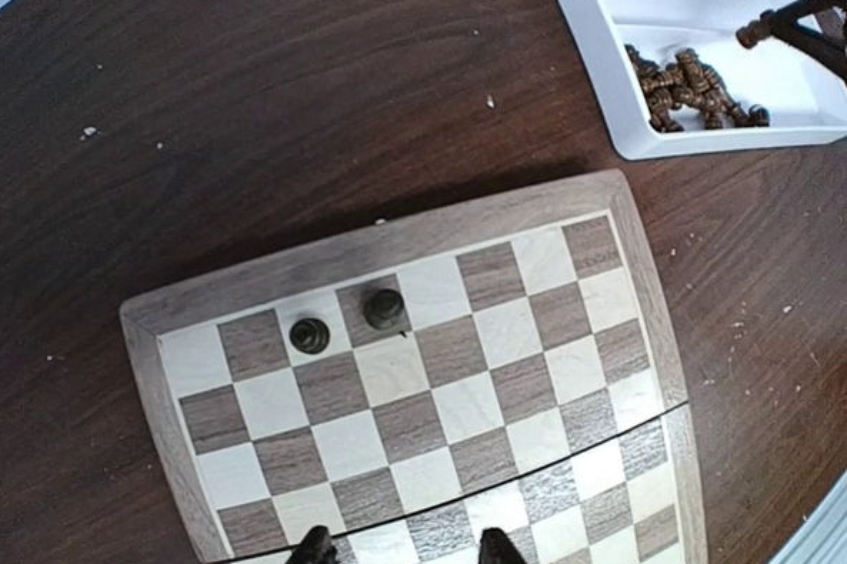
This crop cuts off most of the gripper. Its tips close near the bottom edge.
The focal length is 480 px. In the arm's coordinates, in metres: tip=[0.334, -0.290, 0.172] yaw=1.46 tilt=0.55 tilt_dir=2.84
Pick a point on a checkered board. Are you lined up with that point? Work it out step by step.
Checkered board: at (514, 366)
Where the gripper would land: (377, 441)
Error right in the picture ≈ 0.069 m
Error up in the picture ≈ 0.036 m
Picture right, in the arm's axes = (cos(yaw), sin(yaw)) = (cos(1.46), sin(1.46)) = (0.111, 0.994)
Picture up, in the arm's axes = (-sin(yaw), cos(yaw)) = (-0.994, 0.111)
Move = error right × picture right + error up × picture up = 0.069 × (0.111, 0.994) + 0.036 × (-0.994, 0.111) = (-0.028, 0.073) m
Target = tip + move = (0.334, -0.290) + (-0.028, 0.073) = (0.306, -0.217) m
Length of the move = √((-0.028)² + 0.073²) = 0.078 m
Lined up (within 0.02 m)? 0.078 ≥ 0.02, so no
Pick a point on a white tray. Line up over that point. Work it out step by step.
White tray: at (657, 0)
Where the gripper would land: (377, 441)
Error right in the picture ≈ 0.214 m
Error up in the picture ≈ 0.310 m
Picture right, in the arm's axes = (cos(yaw), sin(yaw)) = (cos(1.46), sin(1.46)) = (0.111, 0.994)
Picture up, in the arm's axes = (-sin(yaw), cos(yaw)) = (-0.994, 0.111)
Move = error right × picture right + error up × picture up = 0.214 × (0.111, 0.994) + 0.310 × (-0.994, 0.111) = (-0.284, 0.247) m
Target = tip + move = (0.334, -0.290) + (-0.284, 0.247) = (0.050, -0.043) m
Length of the move = √((-0.284)² + 0.247²) = 0.376 m
Lined up already (within 0.02 m)? 0.376 ≥ 0.02, so no
